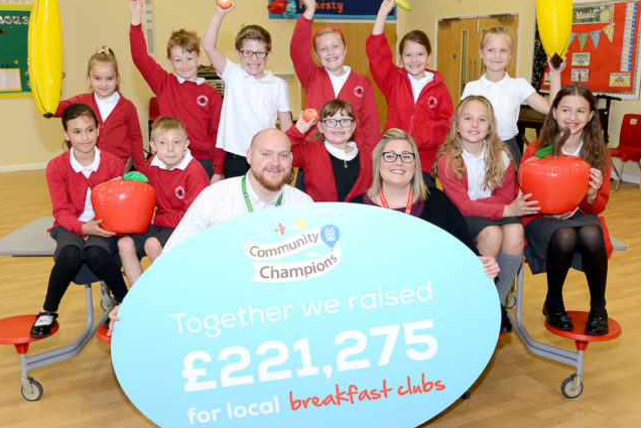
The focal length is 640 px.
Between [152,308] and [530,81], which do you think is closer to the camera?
[152,308]

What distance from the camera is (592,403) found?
2555mm

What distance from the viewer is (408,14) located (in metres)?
10.5

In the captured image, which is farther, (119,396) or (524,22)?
(524,22)

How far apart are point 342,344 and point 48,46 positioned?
1.77 meters

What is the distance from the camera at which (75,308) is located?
3.70m

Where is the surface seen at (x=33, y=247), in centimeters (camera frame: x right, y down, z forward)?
(-128, 15, 284)

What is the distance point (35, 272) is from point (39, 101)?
1935 mm

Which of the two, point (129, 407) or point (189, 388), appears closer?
point (189, 388)

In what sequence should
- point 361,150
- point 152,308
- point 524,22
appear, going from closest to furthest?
1. point 152,308
2. point 361,150
3. point 524,22

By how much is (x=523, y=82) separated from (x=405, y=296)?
6.05ft

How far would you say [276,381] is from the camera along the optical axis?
2084 millimetres

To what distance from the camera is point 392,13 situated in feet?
34.3

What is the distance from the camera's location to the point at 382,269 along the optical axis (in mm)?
2064

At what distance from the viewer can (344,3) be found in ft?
32.6

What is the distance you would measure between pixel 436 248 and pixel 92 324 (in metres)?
1.76

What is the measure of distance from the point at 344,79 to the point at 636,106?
5.06 meters

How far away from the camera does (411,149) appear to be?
249 centimetres

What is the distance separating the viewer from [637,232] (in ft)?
16.8

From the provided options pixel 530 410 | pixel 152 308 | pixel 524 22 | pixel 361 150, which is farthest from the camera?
pixel 524 22

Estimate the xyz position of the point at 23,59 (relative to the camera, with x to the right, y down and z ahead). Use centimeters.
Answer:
(-384, -200, 824)

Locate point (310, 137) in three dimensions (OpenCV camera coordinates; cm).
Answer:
(-5, -37, 309)

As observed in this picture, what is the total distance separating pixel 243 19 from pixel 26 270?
5994mm
